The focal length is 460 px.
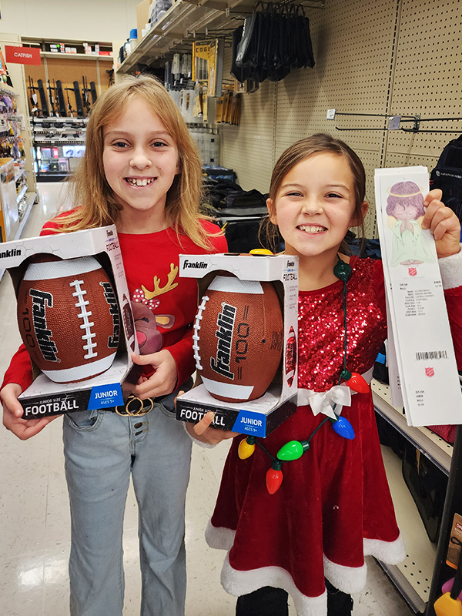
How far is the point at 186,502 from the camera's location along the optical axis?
204cm

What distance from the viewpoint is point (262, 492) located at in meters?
1.04

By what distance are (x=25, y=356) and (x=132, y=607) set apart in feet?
3.51

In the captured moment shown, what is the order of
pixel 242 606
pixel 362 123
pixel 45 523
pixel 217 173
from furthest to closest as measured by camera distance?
pixel 217 173
pixel 362 123
pixel 45 523
pixel 242 606

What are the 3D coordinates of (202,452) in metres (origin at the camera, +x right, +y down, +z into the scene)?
(-0.14, 0.74, 2.37)

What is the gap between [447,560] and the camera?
1.23 metres

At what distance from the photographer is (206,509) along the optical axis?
200cm

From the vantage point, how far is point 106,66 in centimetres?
1171

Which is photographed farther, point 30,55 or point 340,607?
point 30,55

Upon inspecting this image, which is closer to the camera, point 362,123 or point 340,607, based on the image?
point 340,607

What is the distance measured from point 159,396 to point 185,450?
0.62ft

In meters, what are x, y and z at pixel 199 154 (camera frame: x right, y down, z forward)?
(-0.08, -0.39, 1.16)

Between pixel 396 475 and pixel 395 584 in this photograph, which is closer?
pixel 395 584

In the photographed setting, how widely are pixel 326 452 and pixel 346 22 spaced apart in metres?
2.52

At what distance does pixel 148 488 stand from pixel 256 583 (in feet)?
1.09

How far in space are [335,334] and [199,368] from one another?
317 millimetres

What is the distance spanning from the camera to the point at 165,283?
1.06 metres

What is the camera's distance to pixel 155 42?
4527 mm

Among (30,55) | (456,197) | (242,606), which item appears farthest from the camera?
(30,55)

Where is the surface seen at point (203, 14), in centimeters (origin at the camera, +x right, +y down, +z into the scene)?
(-20, -216, 342)

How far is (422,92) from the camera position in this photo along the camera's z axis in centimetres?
209

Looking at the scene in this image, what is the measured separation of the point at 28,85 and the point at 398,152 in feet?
39.2

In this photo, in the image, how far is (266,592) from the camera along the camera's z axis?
4.01ft
